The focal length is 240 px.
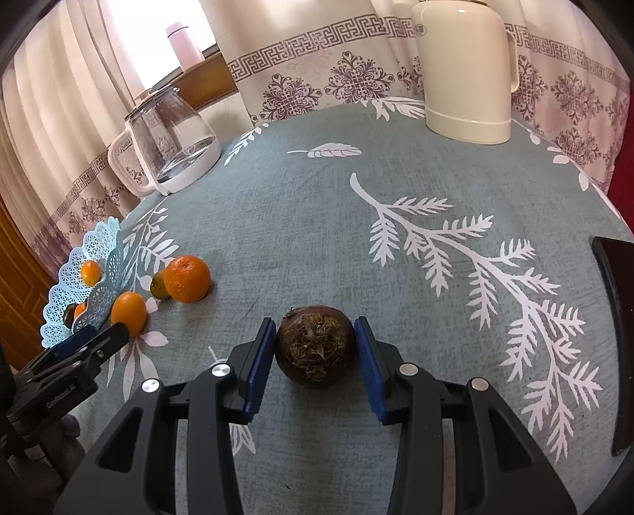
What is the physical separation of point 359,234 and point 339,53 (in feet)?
1.415

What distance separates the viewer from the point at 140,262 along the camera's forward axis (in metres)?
0.259

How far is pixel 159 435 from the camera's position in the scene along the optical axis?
46 mm

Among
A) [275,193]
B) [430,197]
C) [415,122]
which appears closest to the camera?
[430,197]

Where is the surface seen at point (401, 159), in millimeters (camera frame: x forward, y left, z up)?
(221, -88, 103)

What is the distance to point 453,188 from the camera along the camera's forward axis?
17.5 cm

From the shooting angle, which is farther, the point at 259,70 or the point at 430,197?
the point at 259,70

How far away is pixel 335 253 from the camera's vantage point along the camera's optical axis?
170mm

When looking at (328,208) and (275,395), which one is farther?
(328,208)

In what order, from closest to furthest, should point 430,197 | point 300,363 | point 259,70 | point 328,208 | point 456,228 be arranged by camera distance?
point 300,363 < point 456,228 < point 430,197 < point 328,208 < point 259,70

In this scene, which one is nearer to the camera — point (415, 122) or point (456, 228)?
point (456, 228)

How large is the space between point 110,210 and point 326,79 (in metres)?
0.821

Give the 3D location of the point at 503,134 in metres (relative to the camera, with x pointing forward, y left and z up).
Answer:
(0.200, -0.229, 0.155)

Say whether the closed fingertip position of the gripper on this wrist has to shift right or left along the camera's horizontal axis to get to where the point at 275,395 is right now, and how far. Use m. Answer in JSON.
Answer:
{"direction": "left", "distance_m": 0.023}

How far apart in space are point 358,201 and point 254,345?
0.474ft

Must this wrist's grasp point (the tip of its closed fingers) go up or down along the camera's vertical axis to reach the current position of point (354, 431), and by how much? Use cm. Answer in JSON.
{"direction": "down", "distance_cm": 4.4}

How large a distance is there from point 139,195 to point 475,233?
1.619 feet

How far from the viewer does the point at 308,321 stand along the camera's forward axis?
10.9 centimetres

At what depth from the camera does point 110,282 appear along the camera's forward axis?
19.8 cm

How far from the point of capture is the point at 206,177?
355 mm

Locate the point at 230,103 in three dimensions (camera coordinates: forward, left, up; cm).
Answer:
(49.0, 21.0, 39.2)

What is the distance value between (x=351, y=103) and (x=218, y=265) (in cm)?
37.2

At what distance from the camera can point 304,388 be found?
117 mm

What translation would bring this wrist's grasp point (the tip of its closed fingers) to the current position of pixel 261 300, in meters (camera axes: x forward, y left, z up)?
(0.035, 0.038, 0.010)

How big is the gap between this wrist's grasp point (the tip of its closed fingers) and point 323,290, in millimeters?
30

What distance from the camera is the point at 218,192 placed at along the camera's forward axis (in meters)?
0.294

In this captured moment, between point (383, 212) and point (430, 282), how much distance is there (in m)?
0.070
